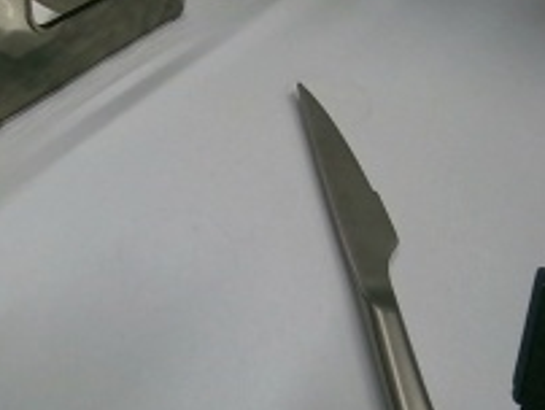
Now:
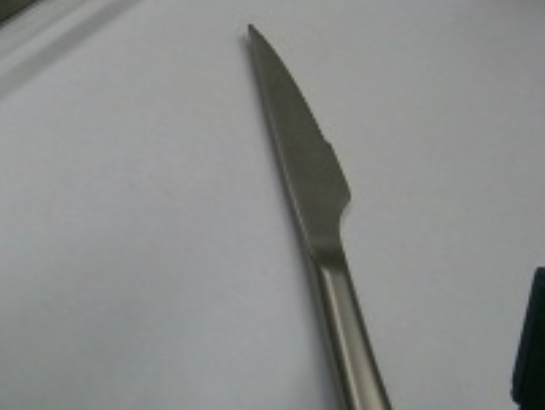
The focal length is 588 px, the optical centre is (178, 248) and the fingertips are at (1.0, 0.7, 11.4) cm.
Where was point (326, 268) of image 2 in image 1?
[377, 306]
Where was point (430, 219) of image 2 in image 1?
[474, 264]
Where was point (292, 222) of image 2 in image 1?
[344, 263]
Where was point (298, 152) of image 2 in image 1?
[347, 200]
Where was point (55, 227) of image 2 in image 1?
[122, 262]
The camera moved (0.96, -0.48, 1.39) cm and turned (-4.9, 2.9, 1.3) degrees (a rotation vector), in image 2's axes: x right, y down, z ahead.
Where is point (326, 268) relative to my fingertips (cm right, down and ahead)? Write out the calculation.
Same point in image 1: (377, 306)
Lens distortion: small, but the parallax is too slight for a reliable depth
Estimated depth ≈ 16.8 cm
Right of the camera = (x - centre x) × depth / focal length = (326 - 178) × 16.8 / 588 = 4.2 cm
Down from the camera = (y - centre y) × depth / focal length = (268 - 248) × 16.8 / 588 = 0.6 cm
From the fingertips = (right, down, depth) - fingertips = (4.2, 0.6, 16.8) - (1.0, 0.7, 11.4) = (3.2, -0.1, 5.4) cm
Would closing now pinch that exact spot? no
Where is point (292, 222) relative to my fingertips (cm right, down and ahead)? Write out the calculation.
Same point in image 1: (344, 263)
Lens distortion: small
Without the rotation = (344, 263) rotated by (4.9, -2.9, -1.3) degrees = (312, 209)
Shift in x = 312 - 292 = 20 px
Pixels from centre = 312 - 178 = 134 px
Depth = (focal length × move right - pixels from centre × move ahead) / shift = (588 × 0.96 - 134 × 1.39) / 20 = (564.48 - 186.26) / 20 = 378.22 / 20 = 18.9 cm
Right of the camera = (x - centre x) × depth / focal length = (292 - 178) × 18.9 / 588 = 3.7 cm
Down from the camera = (y - centre y) × depth / focal length = (222 - 248) × 18.9 / 588 = -0.8 cm
From the fingertips = (right, down, depth) - fingertips = (3.7, -0.8, 18.9) - (1.0, 0.7, 11.4) = (2.7, -1.5, 7.5) cm
Would closing now pinch that exact spot? no
